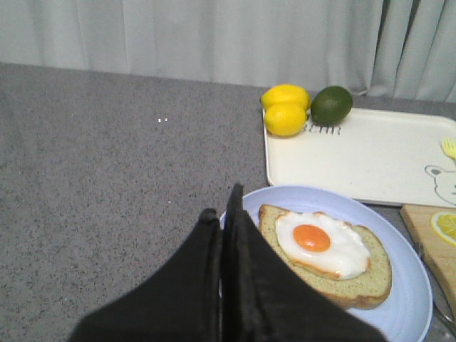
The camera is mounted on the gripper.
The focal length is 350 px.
Query: depth from camera for the plate at (402,317)
Result: ~34 centimeters
Query: Please check if the yellow lemon at (286,119)'s width goes beyond 10 centimeters.
Result: No
Query: How far should the jaws open to grab the lime at (331,105)?
Result: ~7 centimeters
